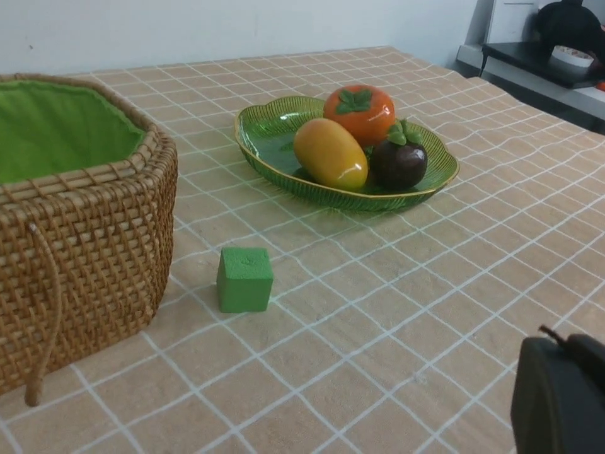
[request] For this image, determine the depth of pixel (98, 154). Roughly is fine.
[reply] Roughly 42 cm.
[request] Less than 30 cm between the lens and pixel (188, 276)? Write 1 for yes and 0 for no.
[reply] 0
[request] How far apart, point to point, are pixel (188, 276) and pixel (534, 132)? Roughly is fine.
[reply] Roughly 63 cm.
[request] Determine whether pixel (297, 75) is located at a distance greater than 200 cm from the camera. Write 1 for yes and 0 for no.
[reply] 0
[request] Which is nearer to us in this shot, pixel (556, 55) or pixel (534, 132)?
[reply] Pixel (534, 132).
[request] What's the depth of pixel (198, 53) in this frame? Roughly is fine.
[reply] Roughly 88 cm.
